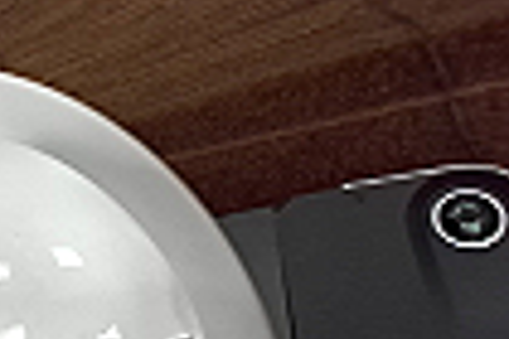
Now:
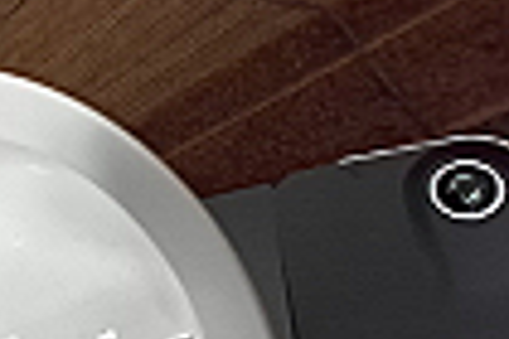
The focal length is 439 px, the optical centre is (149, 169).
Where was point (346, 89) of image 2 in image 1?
[430, 130]
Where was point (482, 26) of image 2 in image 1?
out of view
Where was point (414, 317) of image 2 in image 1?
out of view
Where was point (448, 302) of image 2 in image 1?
out of view
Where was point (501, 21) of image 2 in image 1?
out of view
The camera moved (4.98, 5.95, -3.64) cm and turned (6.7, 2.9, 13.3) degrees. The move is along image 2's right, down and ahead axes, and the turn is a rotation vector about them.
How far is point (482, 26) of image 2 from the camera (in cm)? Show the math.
In image 1: out of view, so can't triangulate
Depth ≈ 64.0 cm
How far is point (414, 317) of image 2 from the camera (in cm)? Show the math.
In image 1: out of view, so can't triangulate
Depth ≈ 38.4 cm
